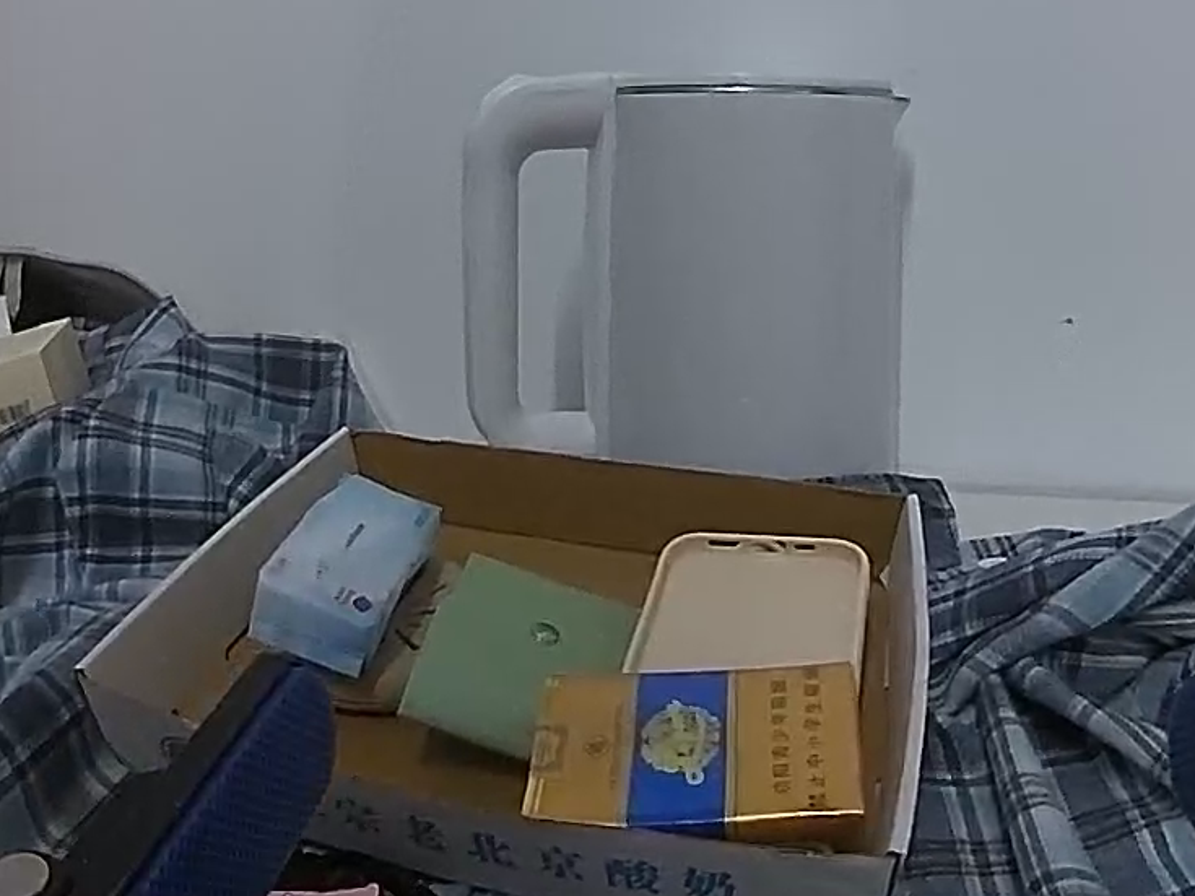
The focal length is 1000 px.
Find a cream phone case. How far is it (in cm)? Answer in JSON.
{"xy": [758, 605], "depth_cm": 32.5}
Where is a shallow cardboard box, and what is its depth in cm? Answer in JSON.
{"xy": [587, 862], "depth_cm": 21.9}
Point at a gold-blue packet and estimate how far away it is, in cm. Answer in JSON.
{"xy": [709, 748], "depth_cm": 24.0}
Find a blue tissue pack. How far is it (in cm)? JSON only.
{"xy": [347, 573], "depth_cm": 29.5}
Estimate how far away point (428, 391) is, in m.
0.578
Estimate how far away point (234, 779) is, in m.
0.080
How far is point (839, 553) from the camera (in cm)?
34.6
